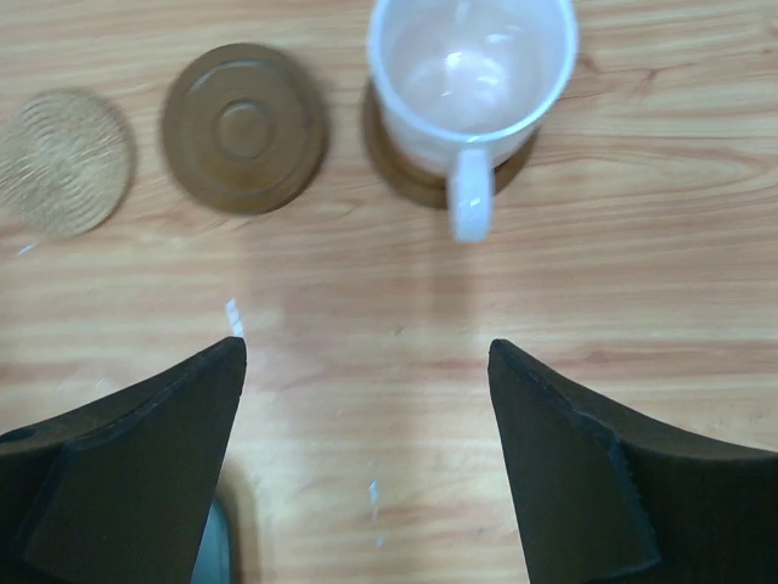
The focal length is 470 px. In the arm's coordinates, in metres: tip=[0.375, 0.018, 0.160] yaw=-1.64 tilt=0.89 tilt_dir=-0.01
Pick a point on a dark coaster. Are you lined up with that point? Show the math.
Dark coaster: at (244, 118)
Going straight down, the gripper lands at: (392, 323)
Gap right in the picture: about -0.094 m
Gap up in the picture: about 0.132 m
Picture right, in the arm's axes = (cos(yaw), sin(yaw)) = (cos(-1.64), sin(-1.64)) = (-0.069, -0.998)
Picture up, in the arm's axes = (-sin(yaw), cos(yaw)) = (0.998, -0.069)
Move = gap right * picture right + gap up * picture up = -0.094 * (-0.069, -0.998) + 0.132 * (0.998, -0.069) = (0.138, 0.085) m
Goal = tip + move = (0.375, 0.018) + (0.138, 0.085) = (0.513, 0.103) m
Distance to move = sqrt(0.138^2 + 0.085^2) = 0.162 m
Lined up (within 0.02 m)? 0.162 >= 0.02, so no
